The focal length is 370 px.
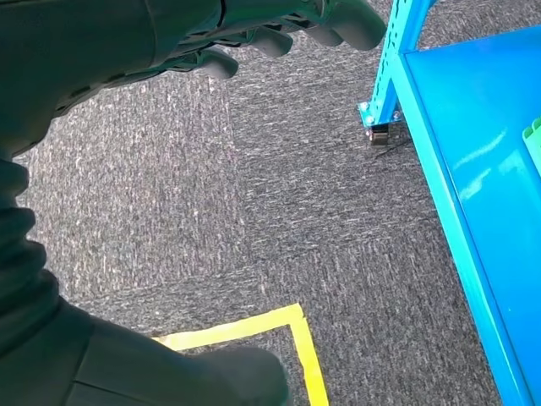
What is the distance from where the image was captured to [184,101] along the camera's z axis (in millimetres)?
314

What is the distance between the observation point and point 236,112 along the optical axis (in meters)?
0.30

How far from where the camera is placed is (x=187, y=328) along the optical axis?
0.847 feet

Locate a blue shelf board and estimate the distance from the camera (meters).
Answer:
(497,195), 0.160 meters

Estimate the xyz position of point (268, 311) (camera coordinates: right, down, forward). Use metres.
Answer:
(-0.001, 0.076, 0.255)

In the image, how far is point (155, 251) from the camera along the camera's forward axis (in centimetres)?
27.7

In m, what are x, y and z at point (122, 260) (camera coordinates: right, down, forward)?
(-0.113, 0.043, 0.278)

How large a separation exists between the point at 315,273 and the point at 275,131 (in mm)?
117

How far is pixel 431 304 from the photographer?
0.801 feet

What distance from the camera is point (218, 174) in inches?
11.41

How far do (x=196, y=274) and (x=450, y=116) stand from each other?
194 mm

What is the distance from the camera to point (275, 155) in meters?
0.29

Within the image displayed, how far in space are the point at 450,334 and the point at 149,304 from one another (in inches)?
8.19

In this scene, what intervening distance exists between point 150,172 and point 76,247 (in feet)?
0.27

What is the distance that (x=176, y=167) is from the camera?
11.64 inches
